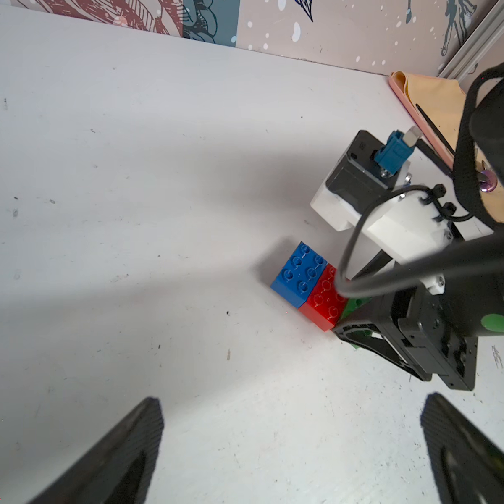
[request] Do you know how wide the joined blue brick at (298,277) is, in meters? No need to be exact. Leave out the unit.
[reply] 0.03
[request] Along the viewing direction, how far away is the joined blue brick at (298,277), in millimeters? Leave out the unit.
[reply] 268
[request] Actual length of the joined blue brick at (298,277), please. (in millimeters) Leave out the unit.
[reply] 51
